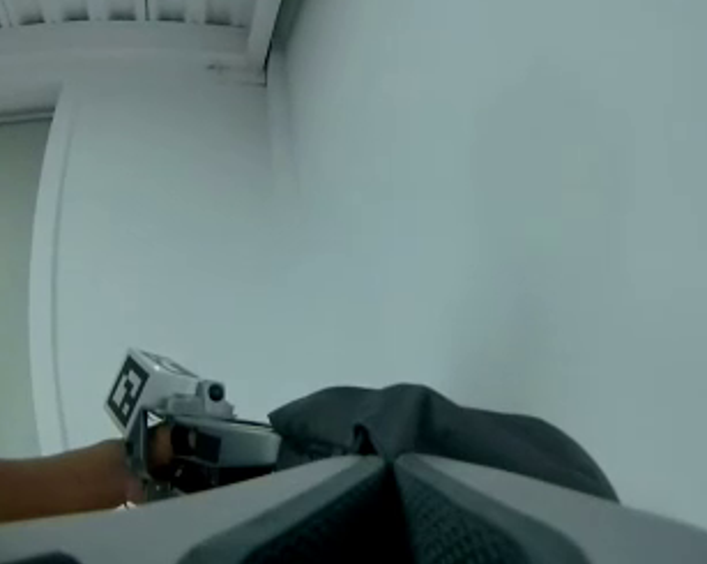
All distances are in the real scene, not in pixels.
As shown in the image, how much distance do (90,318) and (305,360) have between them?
33.64 inches

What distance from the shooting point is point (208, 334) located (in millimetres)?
1337

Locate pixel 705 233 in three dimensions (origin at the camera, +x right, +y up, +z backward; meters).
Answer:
(0.312, 0.045, -0.220)

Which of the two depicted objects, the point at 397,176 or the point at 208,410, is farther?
the point at 397,176

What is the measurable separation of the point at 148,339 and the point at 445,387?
1173 millimetres

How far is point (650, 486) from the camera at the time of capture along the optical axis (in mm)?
253

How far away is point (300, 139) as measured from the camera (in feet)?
4.41

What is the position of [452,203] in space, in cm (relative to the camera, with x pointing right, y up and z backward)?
(16.2, 13.0, -54.8)

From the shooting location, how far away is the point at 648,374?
271mm

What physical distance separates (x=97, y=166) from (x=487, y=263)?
5.323 feet

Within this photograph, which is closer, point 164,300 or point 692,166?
point 692,166

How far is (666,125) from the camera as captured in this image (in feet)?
0.80

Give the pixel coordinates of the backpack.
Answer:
[459,443]

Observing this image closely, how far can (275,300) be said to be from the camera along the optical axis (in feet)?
4.78

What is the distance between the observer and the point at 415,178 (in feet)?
2.11

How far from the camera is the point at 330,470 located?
0.10 meters

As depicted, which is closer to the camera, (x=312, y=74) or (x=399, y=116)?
(x=399, y=116)

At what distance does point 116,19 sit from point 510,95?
2016mm
